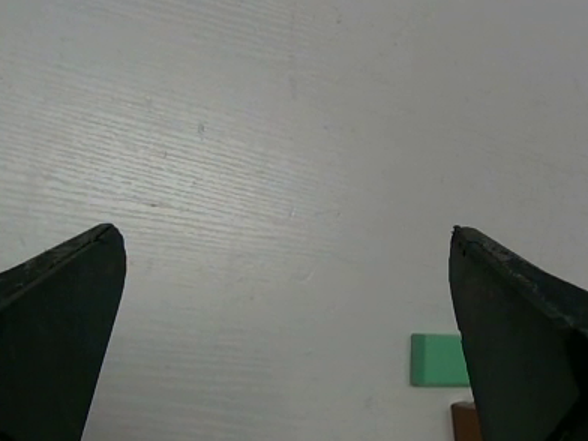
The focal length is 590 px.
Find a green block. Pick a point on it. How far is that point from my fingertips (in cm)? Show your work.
Where the fingertips would meet: pixel (283, 240), depth ≈ 14.9 cm
Green block: pixel (438, 366), depth ≈ 35.8 cm
Forward = object depth − fingertip depth = 35.8 − 14.9 = 20.9 cm
Right of the fingertips ≈ 8.7 cm
Down from the fingertips ≈ 10.1 cm
Distance = √(forward² + right² + down²) = √(20.9² + 8.7² + 10.1²) = 24.8 cm
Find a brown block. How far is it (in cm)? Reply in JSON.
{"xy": [468, 437], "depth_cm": 35.9}
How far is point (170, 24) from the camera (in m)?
0.34
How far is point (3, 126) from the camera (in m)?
0.30
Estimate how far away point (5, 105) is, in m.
0.30
